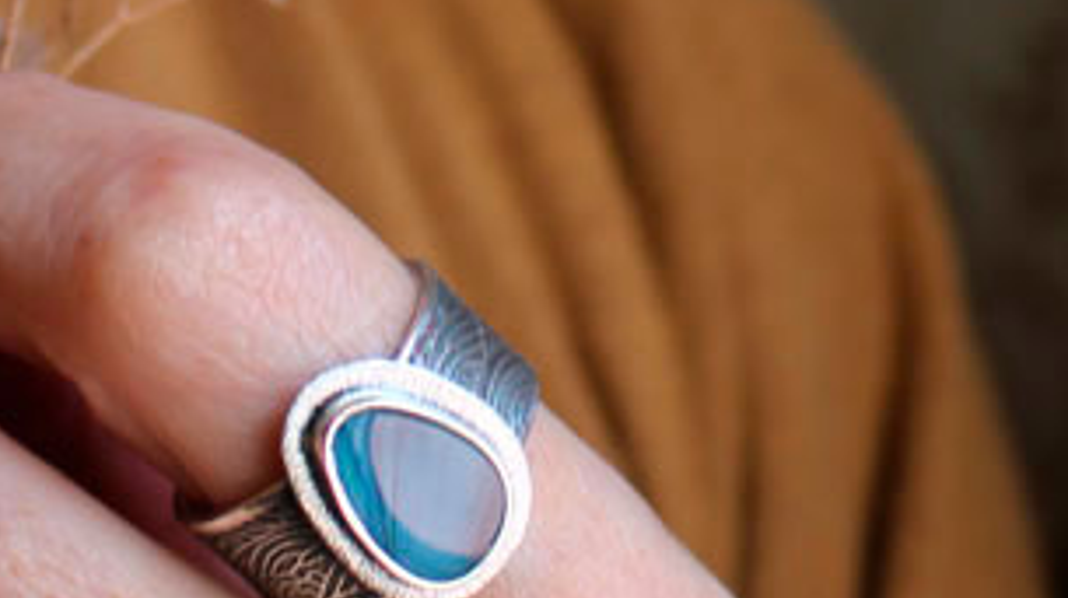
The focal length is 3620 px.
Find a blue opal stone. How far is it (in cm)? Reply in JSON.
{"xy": [418, 491], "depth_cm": 21.6}
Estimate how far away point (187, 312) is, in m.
0.218
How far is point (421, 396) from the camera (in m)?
0.218
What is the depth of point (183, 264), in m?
0.219
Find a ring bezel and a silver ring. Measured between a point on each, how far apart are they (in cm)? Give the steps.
Ring bezel: at (428, 407), depth ≈ 21.7 cm
Silver ring: at (393, 477), depth ≈ 21.6 cm
Offset across the image ≈ 0.5 cm
Depth offset = 21.7 − 21.6 = 0.1 cm
Straight-line distance = √(offset across the image² + depth offset²) = √(0.5² + 0.1²) = 0.5 cm
